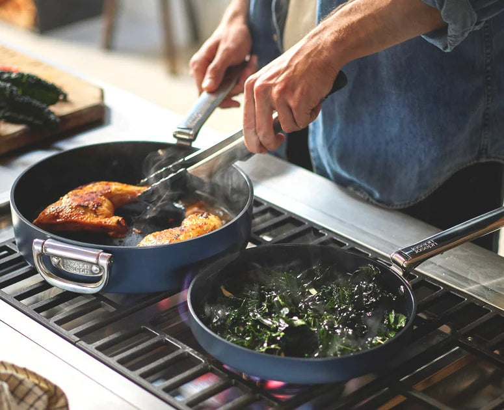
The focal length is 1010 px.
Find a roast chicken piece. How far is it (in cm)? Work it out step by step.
Location: (90, 208)
Endpoints: (33, 222), (147, 187)
Size in the image = √((147 - 33)² + (222 - 187)²) = 119 px
Physical size ≈ 14.2 cm
Depth = focal length × physical size / size in the image = 1010 × 14.2 / 119 = 120.5 cm
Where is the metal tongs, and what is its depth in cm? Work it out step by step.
Location: (215, 155)
Endpoints: (143, 194), (346, 82)
Size in the image = √((346 - 143)² + (194 - 82)²) = 232 px
Physical size ≈ 27.9 cm
Depth = focal length × physical size / size in the image = 1010 × 27.9 / 232 = 121.5 cm
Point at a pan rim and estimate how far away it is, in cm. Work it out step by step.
Location: (120, 247)
Endpoints: (9, 200), (251, 204)
Size in the image = √((251 - 9)² + (204 - 200)²) = 242 px
Physical size ≈ 26.3 cm
Depth = focal length × physical size / size in the image = 1010 × 26.3 / 242 = 109.8 cm
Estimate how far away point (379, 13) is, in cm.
111.1
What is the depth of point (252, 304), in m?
1.058
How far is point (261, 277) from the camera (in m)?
1.101
